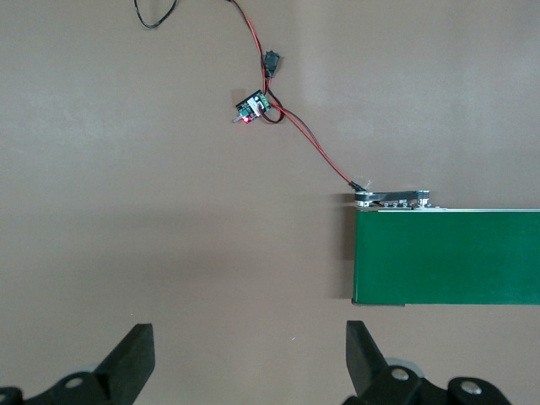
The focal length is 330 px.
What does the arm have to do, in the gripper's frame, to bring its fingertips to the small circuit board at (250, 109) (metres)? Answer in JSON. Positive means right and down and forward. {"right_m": -0.03, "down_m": -0.19, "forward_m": 0.39}
